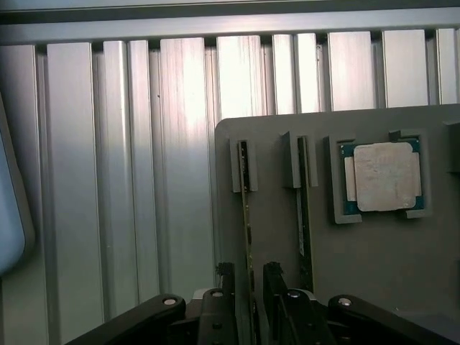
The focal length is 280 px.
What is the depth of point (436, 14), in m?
0.203
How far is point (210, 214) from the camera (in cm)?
19.8
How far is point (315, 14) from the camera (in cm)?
20.2
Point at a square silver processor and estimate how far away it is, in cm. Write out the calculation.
Location: (387, 167)
Opposite edges: (346, 179), (419, 174)
Apparent size = sqrt((419 - 346)^2 + (179 - 174)^2) = 73 px
Real size: about 4.7 cm
Depth = focal length * real size / apparent size = 280 * 4.7 / 73 = 18.0 cm
